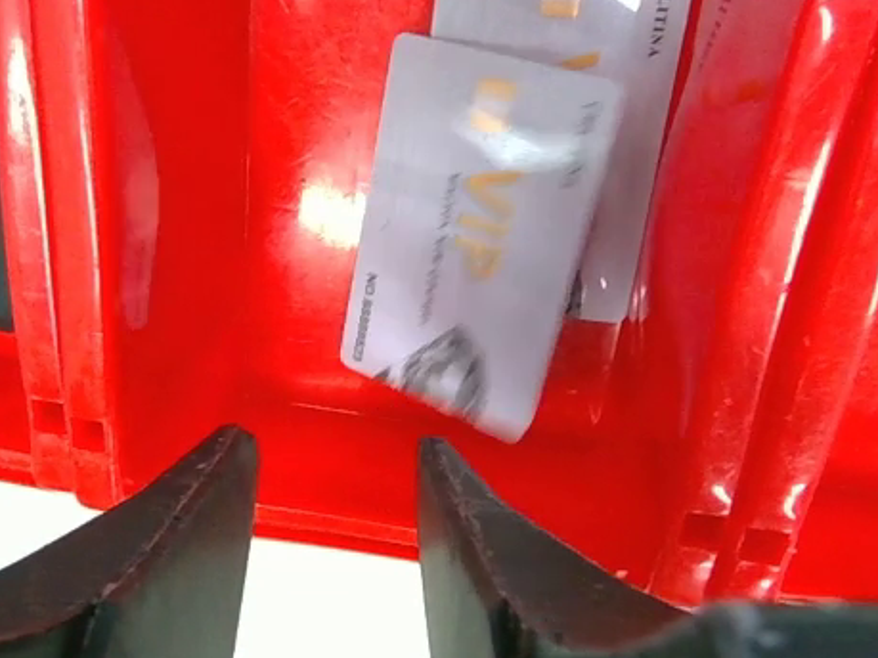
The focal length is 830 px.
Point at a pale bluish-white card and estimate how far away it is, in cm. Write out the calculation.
Position in the image: (496, 121)
Opposite edges: (433, 403), (512, 58)
Apparent size = sqrt((512 - 433)**2 + (403 - 58)**2) = 354 px
Physical size ~ 9.0 cm
Depth = focal length * physical size / apparent size = 830 * 9.0 / 354 = 21.1 cm
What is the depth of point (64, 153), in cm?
13.6
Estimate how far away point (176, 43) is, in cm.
15.7
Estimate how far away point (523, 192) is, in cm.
20.1
